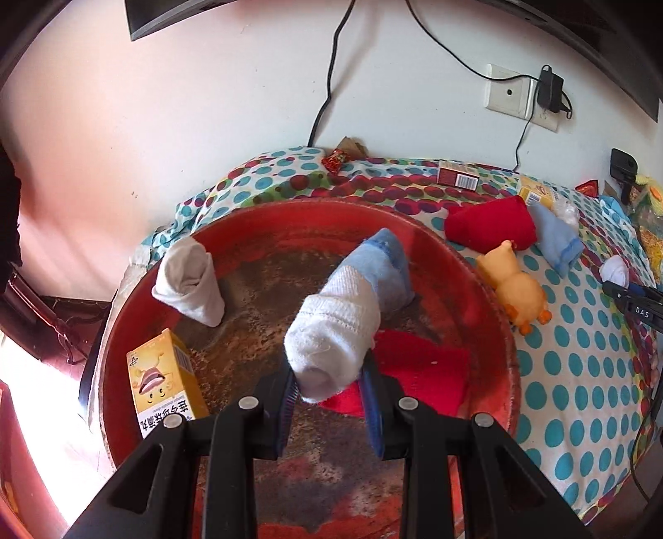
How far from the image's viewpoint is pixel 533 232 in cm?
20.1

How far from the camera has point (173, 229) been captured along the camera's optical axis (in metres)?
0.460

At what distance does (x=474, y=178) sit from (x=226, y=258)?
1.123 ft

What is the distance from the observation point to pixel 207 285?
0.187 meters

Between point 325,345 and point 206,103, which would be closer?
point 325,345

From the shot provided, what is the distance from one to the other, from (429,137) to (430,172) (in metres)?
0.070

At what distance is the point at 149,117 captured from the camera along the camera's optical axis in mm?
314

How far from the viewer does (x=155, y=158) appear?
0.387m

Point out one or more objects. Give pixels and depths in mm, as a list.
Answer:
- red sock (423,369): 121 mm
- round red tray (489,290): 165 mm
- rolled white sock (336,338): 104 mm
- yellow box (162,386): 145 mm
- blue sock (385,265): 174 mm
- beige rolled sock (189,280): 171 mm

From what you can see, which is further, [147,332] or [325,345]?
[147,332]

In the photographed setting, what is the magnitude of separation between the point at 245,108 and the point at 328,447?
0.460m

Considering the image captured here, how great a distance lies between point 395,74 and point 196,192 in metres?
0.443

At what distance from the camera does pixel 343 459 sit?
13.9cm

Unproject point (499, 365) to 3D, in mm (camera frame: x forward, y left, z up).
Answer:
(139, -118, -54)

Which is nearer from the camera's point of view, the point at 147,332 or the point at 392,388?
the point at 392,388

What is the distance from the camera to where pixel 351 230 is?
0.849 feet

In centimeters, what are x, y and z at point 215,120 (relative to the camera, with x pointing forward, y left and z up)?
(34.1, 19.4, 28.8)

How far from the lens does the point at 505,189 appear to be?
1.047 feet
